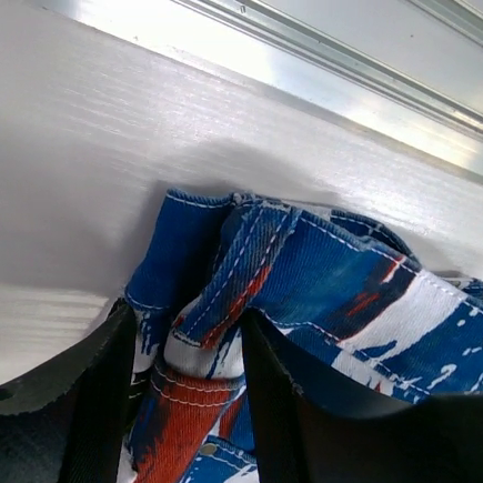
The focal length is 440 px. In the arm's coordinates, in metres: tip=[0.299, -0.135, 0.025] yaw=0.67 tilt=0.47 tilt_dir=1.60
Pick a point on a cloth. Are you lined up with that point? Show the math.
Cloth: pixel (328, 272)
Spot straight below the gripper: (186, 318)
Offset right in the picture ≈ 0.043 m
Offset up in the picture ≈ 0.019 m
Picture right, in the arm's axes = (cos(yaw), sin(yaw)) = (cos(0.67), sin(0.67)) = (0.784, 0.621)
Picture up, in the arm's axes = (-sin(yaw), cos(yaw)) = (-0.621, 0.784)
Move = offset right × picture right + offset up × picture up = 0.043 × (0.784, 0.621) + 0.019 × (-0.621, 0.784) = (0.022, 0.042) m
New position = tip + move = (0.299, -0.135) + (0.022, 0.042) = (0.321, -0.093) m
Length of the move = √(0.022² + 0.042²) = 0.047 m
Lined up (within 0.02 m)? 0.047 ≥ 0.02, so no
